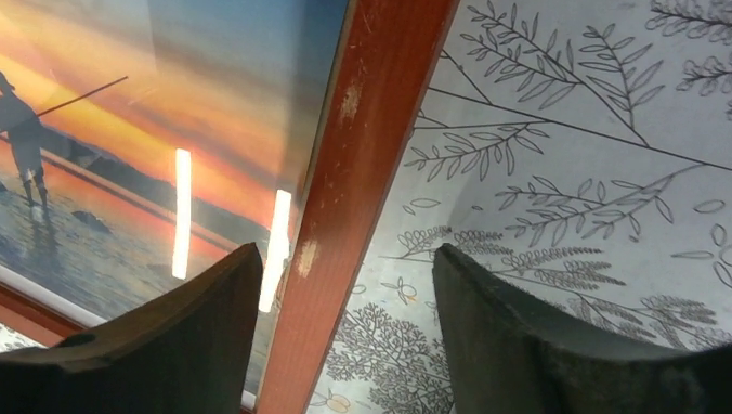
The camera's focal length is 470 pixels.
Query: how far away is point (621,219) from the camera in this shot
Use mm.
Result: Approximately 133mm.
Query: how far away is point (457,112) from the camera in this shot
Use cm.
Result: Roughly 13.0cm from the viewpoint.
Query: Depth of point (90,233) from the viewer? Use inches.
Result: 8.1in.
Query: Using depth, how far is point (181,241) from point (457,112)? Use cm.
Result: They're about 12.1cm apart.
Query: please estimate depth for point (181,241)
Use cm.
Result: Approximately 18.6cm.
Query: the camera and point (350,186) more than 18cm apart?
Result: No
